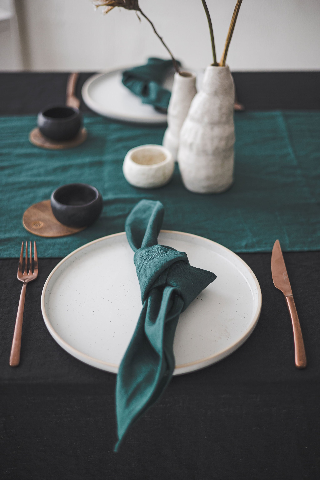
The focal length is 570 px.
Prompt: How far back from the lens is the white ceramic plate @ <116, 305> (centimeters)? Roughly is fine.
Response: ~70 centimeters

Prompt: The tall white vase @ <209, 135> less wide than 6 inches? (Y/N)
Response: Y

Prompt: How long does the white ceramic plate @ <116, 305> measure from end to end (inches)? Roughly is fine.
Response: ~11 inches

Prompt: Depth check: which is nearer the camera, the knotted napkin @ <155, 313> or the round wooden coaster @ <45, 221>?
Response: The knotted napkin

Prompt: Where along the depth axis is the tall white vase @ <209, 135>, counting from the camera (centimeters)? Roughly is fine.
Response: ~87 centimeters

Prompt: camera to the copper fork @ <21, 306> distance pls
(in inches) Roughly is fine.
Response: ~27 inches

